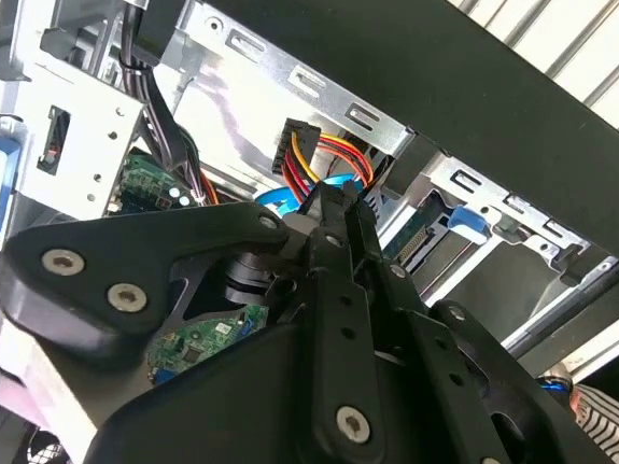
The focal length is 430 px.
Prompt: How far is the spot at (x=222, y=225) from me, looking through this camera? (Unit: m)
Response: 0.101 m

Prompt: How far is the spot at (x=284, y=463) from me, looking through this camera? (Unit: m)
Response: 0.060 m

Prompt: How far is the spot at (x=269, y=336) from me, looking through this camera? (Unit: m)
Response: 0.081 m

